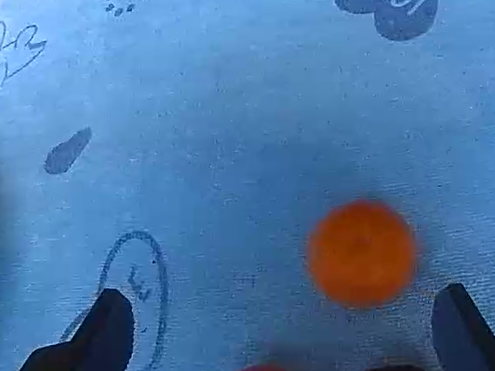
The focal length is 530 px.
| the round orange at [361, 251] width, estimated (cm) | 3.9 |
